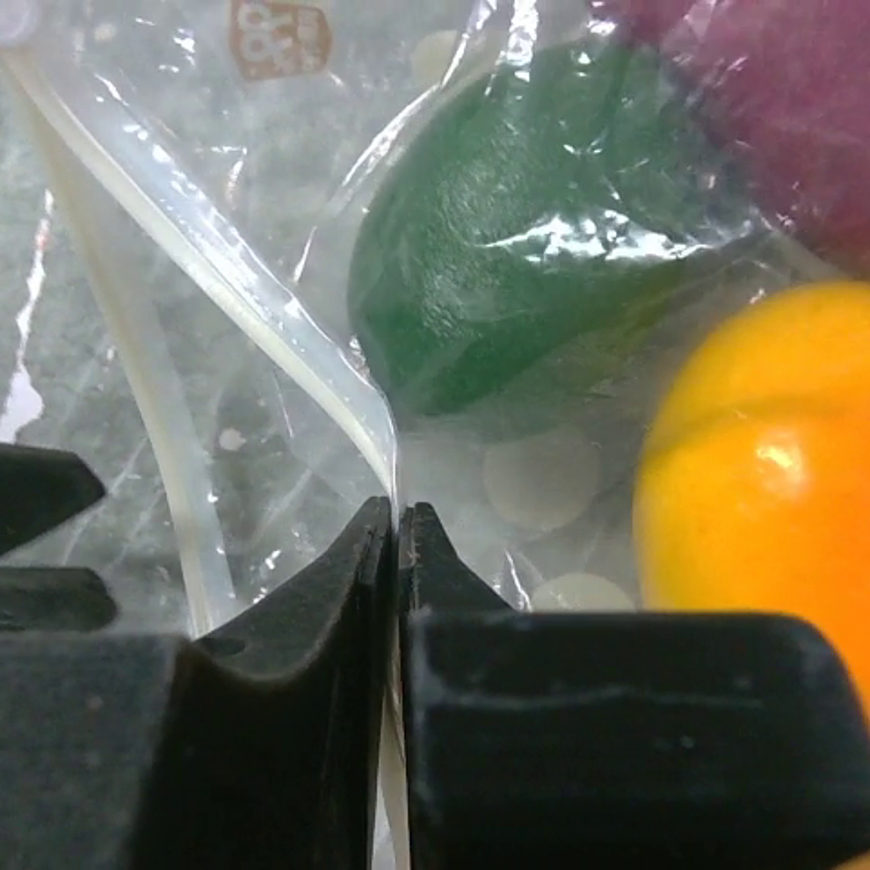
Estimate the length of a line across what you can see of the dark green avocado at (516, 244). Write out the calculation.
Real size ≈ 7.7 cm
Endpoints: (361, 343), (699, 129)
Apparent size = √((699 − 361)² + (343 − 129)²) = 400 px
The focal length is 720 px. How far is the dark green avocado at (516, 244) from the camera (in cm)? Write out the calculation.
Depth = focal length × real size / apparent size = 720 × 7.7 / 400 = 13.9 cm
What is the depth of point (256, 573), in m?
0.207
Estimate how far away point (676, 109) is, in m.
0.130
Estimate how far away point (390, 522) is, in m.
0.128
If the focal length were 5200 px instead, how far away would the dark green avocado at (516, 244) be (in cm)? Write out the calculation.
Depth = focal length × real size / apparent size = 5200 × 7.7 / 400 = 100.1 cm
